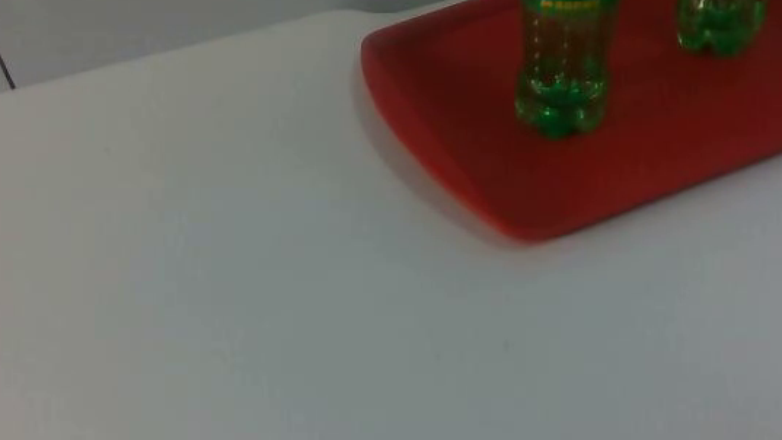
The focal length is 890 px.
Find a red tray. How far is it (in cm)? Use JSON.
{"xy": [689, 120], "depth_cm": 61.5}
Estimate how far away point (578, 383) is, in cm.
48.6
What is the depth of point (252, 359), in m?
0.516
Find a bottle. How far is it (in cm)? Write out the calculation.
Pixel: (570, 13)
Edge pixels: (525, 55), (606, 59)
Apparent size = sqrt((606 - 525)^2 + (59 - 55)^2) = 81 px
True size ≈ 5.2 cm
Depth = focal length * true size / apparent size = 890 * 5.2 / 81 = 57.1 cm
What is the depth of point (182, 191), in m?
0.617
